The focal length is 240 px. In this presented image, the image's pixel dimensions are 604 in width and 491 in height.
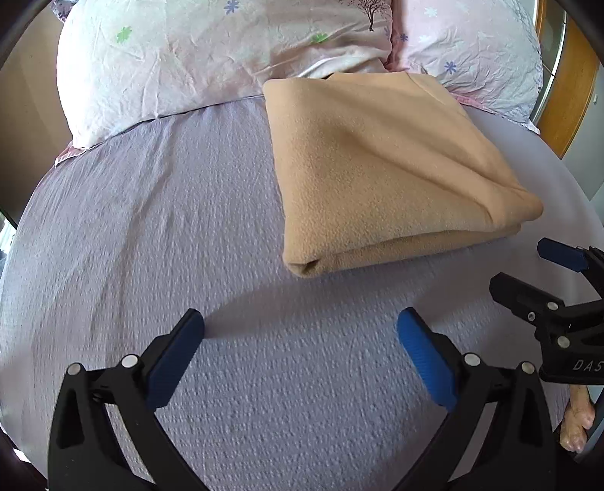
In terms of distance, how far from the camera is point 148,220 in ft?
0.472

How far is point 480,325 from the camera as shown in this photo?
10.6 centimetres

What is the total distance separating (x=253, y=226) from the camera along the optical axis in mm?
141

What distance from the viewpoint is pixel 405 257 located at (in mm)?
118

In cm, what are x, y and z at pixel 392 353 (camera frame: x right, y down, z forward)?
(4.5, 5.3, 10.2)

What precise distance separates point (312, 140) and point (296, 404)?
0.131 meters

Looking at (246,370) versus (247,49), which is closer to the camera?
(246,370)

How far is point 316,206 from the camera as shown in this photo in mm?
99

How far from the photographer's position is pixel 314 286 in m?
0.121

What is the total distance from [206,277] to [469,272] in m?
0.162

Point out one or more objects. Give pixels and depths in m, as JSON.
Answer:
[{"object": "tan fleece garment", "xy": [383, 165], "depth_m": 0.113}, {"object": "lilac bed sheet", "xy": [150, 234], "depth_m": 0.138}]

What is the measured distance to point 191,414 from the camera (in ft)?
0.272

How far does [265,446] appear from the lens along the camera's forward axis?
0.078m

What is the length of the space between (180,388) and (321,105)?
18.3 cm

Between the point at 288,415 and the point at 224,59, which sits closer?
the point at 288,415

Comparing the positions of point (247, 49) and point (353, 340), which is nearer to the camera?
point (353, 340)

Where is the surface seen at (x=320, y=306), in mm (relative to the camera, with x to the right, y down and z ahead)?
(9, 31, 115)

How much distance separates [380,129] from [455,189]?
0.195 ft
